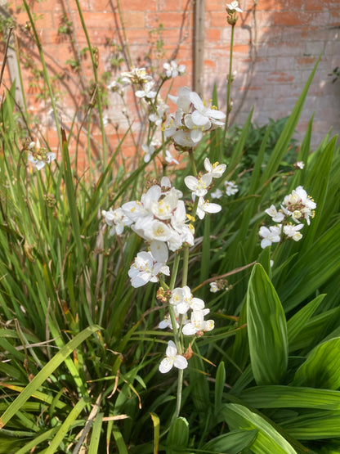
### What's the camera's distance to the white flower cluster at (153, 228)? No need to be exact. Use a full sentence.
From where the picture was taken, the white flower cluster at (153, 228) is about 52 cm away.

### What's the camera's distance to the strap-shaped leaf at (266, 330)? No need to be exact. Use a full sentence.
From where the picture was taken, the strap-shaped leaf at (266, 330) is about 71 cm away.

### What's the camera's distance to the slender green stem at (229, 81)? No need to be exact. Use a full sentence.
From where the picture was taken, the slender green stem at (229, 81) is about 90 cm away.

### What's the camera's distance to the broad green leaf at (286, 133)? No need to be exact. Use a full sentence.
From where the picture was taken, the broad green leaf at (286, 133) is about 105 cm away.

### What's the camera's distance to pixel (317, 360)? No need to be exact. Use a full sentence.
From where the picture was taken, pixel (317, 360) is about 68 cm away.

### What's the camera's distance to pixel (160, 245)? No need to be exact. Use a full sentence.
From where the picture was taken, pixel (160, 245) is about 54 cm away.

